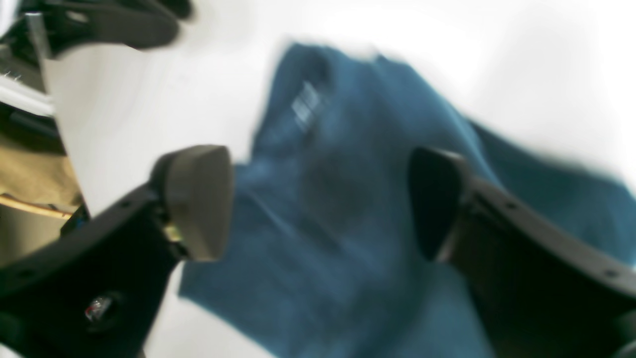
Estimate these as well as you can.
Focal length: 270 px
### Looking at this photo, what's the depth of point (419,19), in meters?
0.231

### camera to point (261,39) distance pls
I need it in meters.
0.272

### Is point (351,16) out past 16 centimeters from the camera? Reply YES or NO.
YES

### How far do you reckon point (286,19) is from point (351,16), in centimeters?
6.5

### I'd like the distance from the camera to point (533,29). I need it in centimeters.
20.3

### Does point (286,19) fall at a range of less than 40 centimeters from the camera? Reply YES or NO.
YES

